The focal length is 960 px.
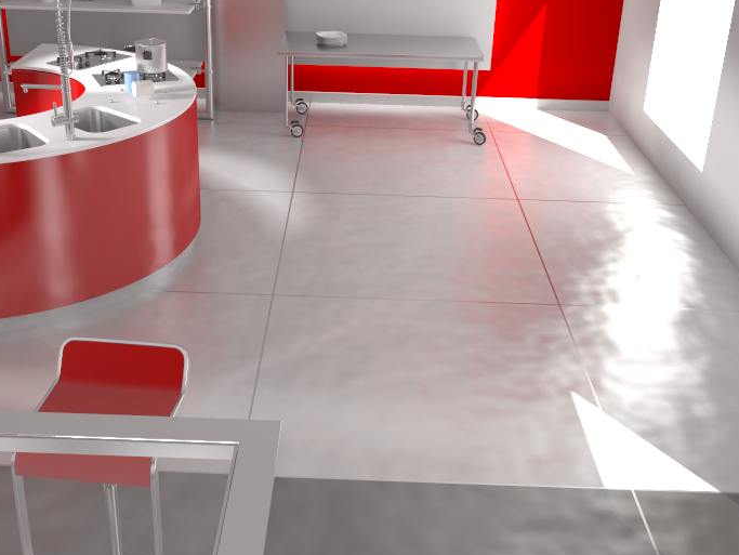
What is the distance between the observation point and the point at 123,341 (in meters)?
2.87

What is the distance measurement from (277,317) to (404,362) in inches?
29.0

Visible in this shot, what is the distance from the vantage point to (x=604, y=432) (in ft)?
13.3

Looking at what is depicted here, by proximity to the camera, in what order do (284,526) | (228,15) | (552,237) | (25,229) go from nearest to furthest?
1. (284,526)
2. (25,229)
3. (552,237)
4. (228,15)

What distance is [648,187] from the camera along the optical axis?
6.70 m

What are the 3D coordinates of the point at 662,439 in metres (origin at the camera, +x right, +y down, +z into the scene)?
(1.20, 0.67, 4.01)

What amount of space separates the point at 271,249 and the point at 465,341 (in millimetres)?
1431

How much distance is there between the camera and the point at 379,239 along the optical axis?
18.8 feet

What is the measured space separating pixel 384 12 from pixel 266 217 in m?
2.62

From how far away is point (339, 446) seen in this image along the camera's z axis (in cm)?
388

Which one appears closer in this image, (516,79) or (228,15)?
(228,15)

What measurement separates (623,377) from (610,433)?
48 centimetres

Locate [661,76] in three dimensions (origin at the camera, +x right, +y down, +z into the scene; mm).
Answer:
(2203, -1521, 7260)

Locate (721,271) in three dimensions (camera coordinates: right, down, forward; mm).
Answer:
(1994, -39, 5513)

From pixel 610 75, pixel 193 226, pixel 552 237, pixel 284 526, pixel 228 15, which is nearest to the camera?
pixel 284 526

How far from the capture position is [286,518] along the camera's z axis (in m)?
3.47

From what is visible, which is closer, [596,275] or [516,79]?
[596,275]

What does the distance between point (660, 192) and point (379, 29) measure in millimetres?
2661

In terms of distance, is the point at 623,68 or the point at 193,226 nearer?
the point at 193,226

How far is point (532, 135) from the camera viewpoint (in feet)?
25.2

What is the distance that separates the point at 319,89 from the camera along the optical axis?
8305 millimetres

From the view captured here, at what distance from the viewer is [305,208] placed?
6.13m

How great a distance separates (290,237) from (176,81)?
1.12 meters
